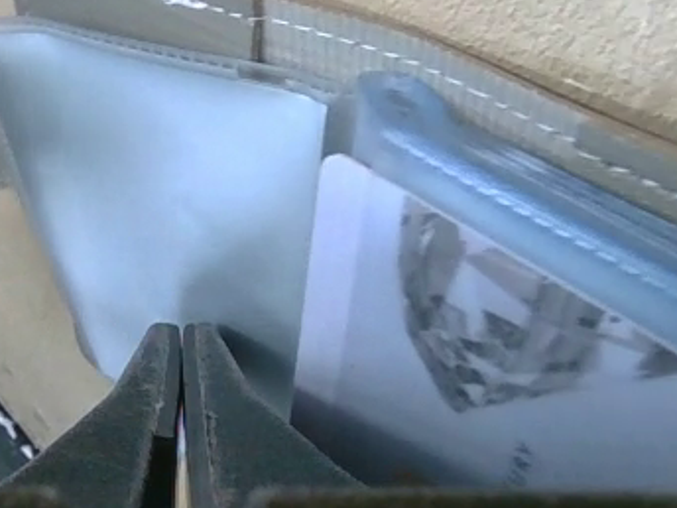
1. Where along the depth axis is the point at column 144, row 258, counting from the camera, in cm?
approximately 14.6 cm
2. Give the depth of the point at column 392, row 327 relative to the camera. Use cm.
approximately 9.7 cm
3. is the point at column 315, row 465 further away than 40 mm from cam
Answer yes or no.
yes
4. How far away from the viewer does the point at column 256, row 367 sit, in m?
approximately 0.140 m
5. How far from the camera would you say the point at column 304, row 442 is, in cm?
approximately 9.2 cm
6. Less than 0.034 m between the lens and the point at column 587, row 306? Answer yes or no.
no
